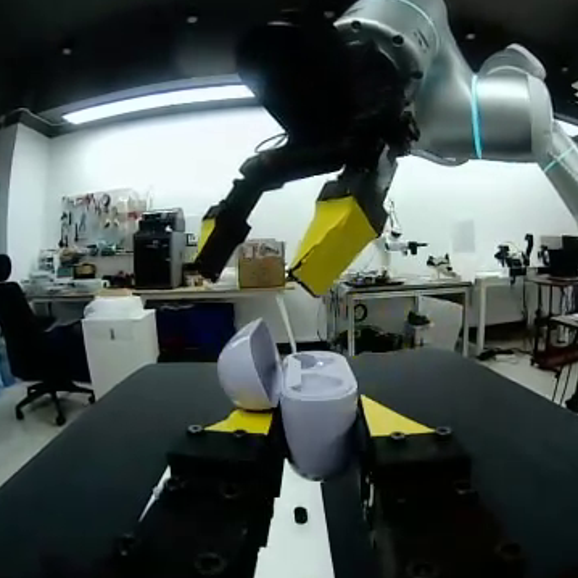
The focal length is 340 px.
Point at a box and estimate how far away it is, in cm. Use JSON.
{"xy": [260, 260], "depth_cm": 244.2}
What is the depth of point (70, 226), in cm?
287.6
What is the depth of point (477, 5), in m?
2.212
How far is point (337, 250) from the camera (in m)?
0.139
